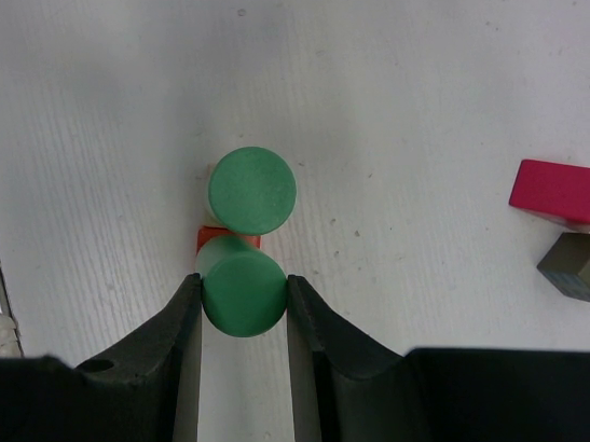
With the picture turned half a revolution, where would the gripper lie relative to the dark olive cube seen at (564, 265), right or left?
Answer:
right
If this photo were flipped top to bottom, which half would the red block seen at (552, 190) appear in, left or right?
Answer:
right
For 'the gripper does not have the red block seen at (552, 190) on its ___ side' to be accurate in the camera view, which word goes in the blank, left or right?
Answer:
left
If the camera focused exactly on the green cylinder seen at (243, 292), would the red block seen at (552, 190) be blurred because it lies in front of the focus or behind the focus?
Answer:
behind the focus
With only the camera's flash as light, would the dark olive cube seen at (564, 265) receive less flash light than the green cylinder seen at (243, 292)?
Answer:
yes
